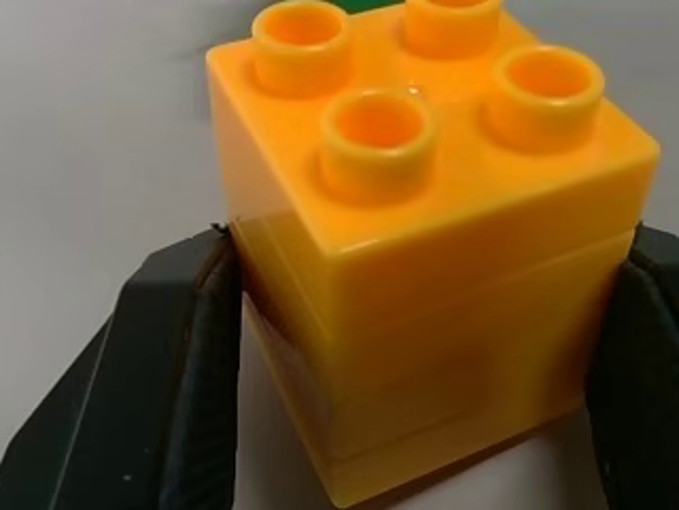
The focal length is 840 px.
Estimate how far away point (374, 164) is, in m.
0.07
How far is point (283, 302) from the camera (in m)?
0.09
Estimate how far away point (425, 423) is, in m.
0.09
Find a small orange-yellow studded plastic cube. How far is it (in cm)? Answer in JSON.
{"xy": [436, 173], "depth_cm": 7.4}
